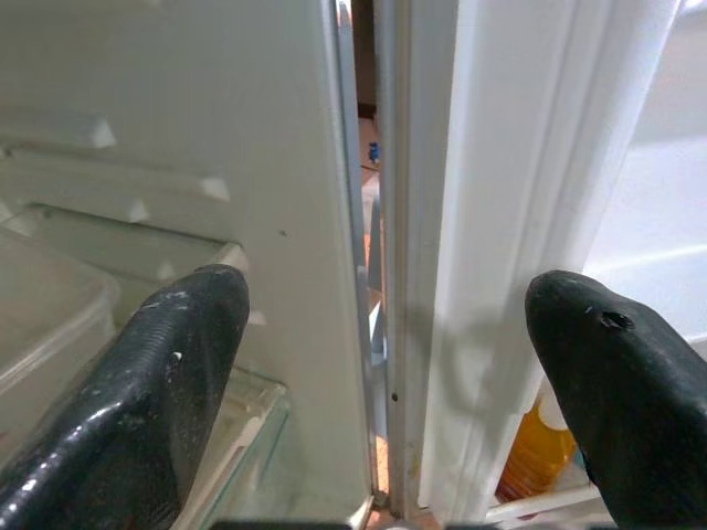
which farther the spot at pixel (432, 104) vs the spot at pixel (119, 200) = spot at pixel (119, 200)
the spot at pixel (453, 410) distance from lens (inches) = 15
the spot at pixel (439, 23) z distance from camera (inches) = 7
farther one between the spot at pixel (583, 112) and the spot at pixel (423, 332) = spot at pixel (423, 332)
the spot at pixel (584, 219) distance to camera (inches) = 7
